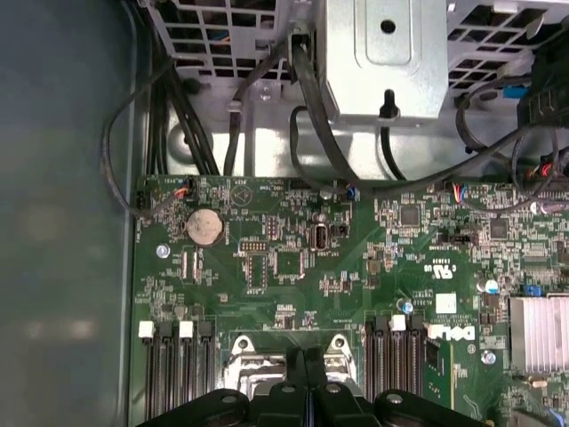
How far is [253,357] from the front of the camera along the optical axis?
7.73 inches

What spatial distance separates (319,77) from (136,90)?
0.325 ft

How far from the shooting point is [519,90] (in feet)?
0.705

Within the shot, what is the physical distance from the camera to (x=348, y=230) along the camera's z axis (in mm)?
211

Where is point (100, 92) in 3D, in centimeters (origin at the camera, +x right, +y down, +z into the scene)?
(-8.4, -5.8, 16.2)

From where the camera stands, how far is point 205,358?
0.646 feet

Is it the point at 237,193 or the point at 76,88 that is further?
the point at 237,193

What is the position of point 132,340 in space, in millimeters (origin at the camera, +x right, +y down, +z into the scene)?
(-84, 69, 195)

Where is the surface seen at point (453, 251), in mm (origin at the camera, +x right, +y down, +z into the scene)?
(105, 21, 216)

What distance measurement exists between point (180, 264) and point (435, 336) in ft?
0.483

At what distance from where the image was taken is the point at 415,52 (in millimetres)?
135

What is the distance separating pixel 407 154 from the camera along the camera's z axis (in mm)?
231

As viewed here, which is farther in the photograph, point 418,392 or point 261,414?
point 418,392

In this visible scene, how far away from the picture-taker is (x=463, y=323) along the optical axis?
21.3 centimetres

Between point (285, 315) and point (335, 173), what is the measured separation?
91mm

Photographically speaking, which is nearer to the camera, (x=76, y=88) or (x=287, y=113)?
(x=76, y=88)

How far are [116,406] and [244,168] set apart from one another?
0.493 feet

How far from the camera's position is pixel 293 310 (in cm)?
20.5

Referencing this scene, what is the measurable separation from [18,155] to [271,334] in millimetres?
149

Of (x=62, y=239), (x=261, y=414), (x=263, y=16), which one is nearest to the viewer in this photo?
(x=261, y=414)

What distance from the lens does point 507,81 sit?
0.685 ft

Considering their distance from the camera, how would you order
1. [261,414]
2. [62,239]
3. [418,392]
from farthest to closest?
[418,392]
[62,239]
[261,414]

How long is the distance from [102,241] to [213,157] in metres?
0.086
